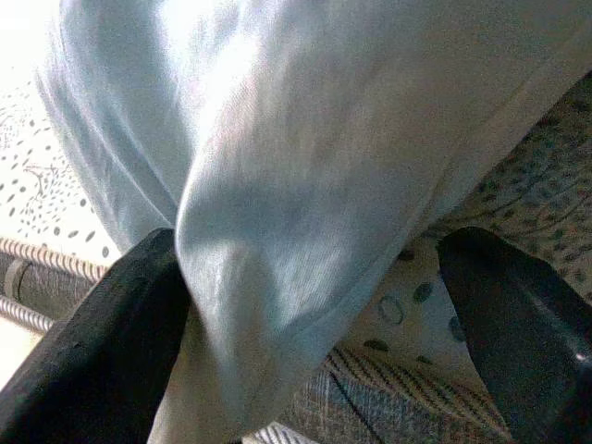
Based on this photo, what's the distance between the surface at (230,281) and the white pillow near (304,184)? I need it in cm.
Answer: 2.3 centimeters
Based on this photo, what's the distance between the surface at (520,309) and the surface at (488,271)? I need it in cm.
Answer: 1.1 centimeters
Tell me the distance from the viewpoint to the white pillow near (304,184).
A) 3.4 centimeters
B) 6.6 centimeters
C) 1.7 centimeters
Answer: B
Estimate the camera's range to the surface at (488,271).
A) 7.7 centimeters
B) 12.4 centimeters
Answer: A
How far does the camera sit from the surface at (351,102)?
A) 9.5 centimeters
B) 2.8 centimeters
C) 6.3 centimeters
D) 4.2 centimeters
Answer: C
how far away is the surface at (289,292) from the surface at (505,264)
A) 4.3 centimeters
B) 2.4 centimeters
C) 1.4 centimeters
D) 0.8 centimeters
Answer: A
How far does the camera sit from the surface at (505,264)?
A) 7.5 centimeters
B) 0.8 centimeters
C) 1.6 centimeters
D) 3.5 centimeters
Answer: A
